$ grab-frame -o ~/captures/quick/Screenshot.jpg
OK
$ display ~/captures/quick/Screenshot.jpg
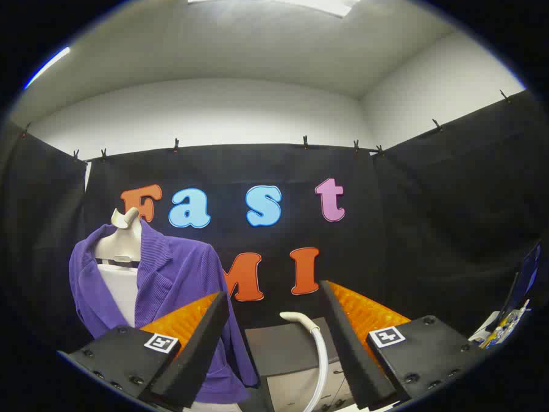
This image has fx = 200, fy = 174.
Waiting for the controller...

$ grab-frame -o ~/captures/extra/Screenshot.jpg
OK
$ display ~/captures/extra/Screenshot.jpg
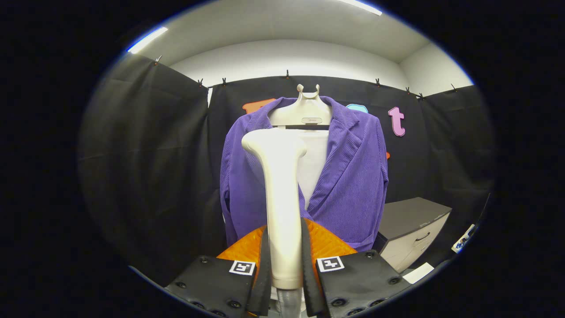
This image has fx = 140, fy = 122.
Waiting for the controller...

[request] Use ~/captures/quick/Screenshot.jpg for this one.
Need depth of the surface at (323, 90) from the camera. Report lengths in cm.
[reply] 171.1 centimeters
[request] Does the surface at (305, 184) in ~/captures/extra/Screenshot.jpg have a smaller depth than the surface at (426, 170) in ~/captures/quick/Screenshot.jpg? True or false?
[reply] True
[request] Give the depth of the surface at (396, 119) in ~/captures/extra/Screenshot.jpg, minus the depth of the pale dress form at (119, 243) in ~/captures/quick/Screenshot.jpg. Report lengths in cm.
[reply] 55.2 centimeters
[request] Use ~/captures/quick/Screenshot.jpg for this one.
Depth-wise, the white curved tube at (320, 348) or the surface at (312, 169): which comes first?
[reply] The white curved tube at (320, 348)
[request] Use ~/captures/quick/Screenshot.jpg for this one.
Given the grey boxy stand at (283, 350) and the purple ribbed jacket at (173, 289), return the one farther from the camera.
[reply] The grey boxy stand
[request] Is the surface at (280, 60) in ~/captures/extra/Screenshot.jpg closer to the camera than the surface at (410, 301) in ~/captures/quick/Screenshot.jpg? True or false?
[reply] False
